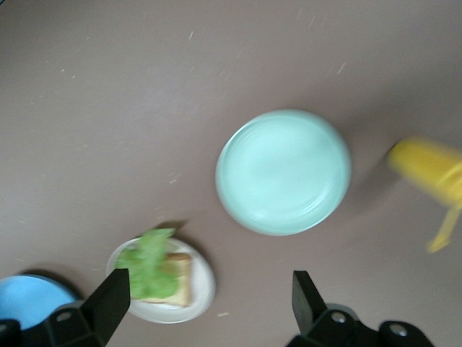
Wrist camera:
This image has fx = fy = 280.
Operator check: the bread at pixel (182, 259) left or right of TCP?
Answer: left
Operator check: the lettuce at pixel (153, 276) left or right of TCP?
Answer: left
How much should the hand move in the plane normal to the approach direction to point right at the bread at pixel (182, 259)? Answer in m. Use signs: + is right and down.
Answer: (-0.079, 0.136)
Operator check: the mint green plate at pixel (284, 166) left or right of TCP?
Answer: right
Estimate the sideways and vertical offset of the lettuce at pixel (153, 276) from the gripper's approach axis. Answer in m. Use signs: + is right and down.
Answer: (-0.137, 0.175)
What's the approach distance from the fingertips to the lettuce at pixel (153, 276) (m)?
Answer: 0.348
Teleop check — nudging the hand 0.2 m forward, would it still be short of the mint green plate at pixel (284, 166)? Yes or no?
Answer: yes
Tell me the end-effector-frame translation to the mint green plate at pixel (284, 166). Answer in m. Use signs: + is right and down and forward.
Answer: (0.097, -0.039, 0.291)
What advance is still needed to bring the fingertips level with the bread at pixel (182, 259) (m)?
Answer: 0.336
